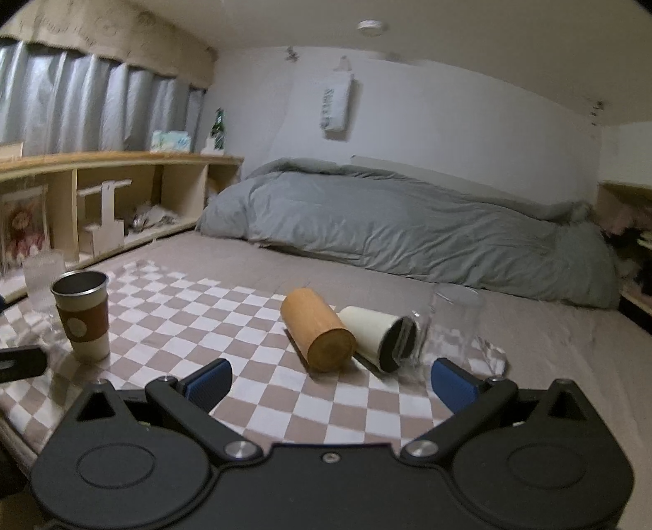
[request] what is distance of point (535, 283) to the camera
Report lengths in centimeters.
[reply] 101.2 centimeters
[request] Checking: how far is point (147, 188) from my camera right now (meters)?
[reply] 1.181 meters
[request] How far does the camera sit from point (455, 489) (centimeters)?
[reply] 4.1 centimeters
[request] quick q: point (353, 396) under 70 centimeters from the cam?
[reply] Yes
